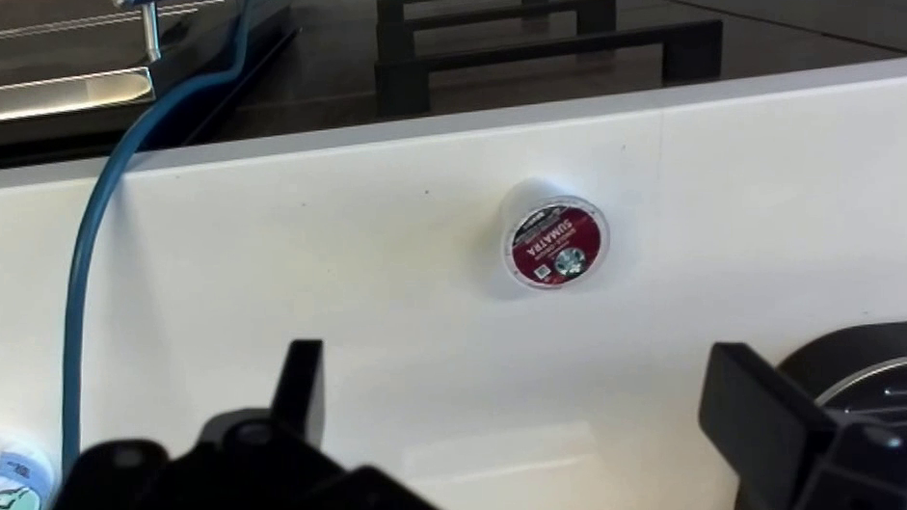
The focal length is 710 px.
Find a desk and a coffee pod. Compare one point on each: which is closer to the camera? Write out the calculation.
Desk: at (334, 263), depth ≈ 38.0 cm
Coffee pod: at (556, 242), depth ≈ 32.7 cm
Depths: 32.7 < 38.0
Closer to the camera: coffee pod
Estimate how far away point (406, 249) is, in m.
0.38
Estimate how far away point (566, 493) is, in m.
0.46
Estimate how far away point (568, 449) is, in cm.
44.2
